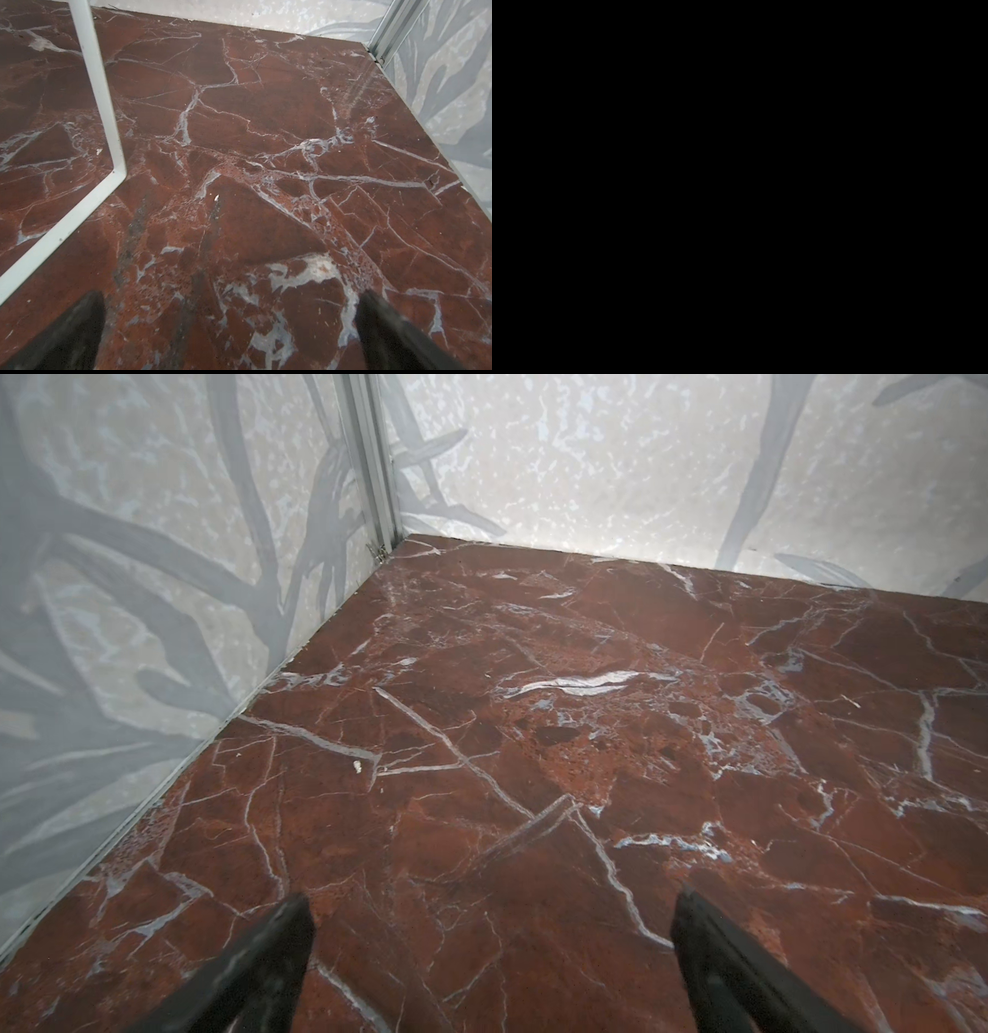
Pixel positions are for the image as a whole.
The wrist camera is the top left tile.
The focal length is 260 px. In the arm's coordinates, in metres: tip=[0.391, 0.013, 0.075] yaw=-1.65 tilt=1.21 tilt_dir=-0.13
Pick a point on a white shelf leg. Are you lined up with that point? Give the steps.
White shelf leg: at (101, 83)
Spot straight below the gripper: (208, 337)
Gap right in the image ≈ -0.069 m
Gap up in the image ≈ 0.093 m
Image right, in the arm's axes = (cos(yaw), sin(yaw)) = (cos(-1.65), sin(-1.65)) = (-0.079, -0.997)
Image up, in the arm's axes = (-sin(yaw), cos(yaw)) = (0.997, -0.079)
Move = gap right · image right + gap up · image up = -0.069 · (-0.079, -0.997) + 0.093 · (0.997, -0.079) = (0.098, 0.061) m
Target = tip + move = (0.391, 0.013) + (0.098, 0.061) = (0.489, 0.074) m
Length of the move = √(0.098² + 0.061²) = 0.115 m
Lined up (within 0.02 m)? 0.115 ≥ 0.02, so no
